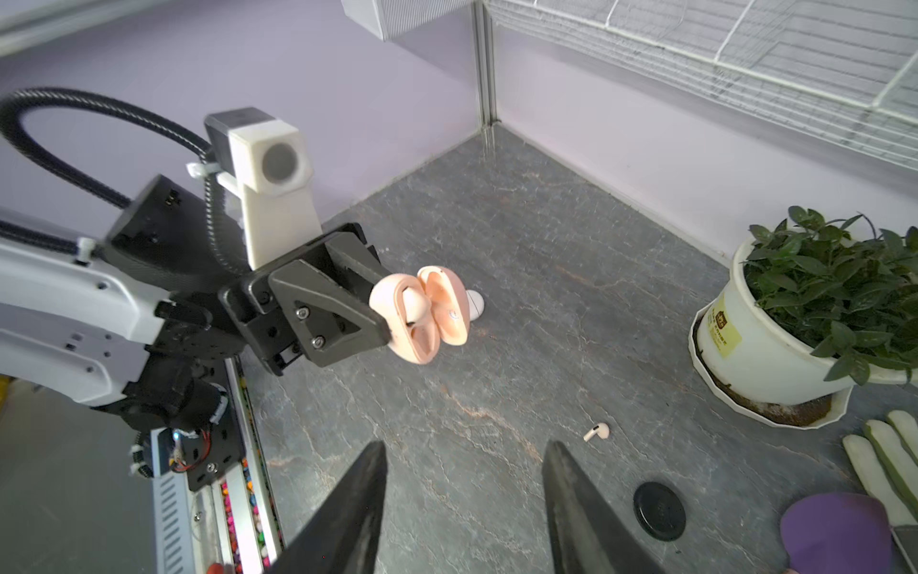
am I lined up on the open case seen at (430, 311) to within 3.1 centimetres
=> yes
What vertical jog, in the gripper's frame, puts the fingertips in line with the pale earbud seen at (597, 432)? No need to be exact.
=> down 25 centimetres
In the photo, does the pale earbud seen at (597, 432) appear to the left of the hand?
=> no
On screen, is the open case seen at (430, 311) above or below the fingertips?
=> above
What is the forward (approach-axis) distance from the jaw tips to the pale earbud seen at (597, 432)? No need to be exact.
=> 21 centimetres
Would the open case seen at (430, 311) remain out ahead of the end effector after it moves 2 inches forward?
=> yes
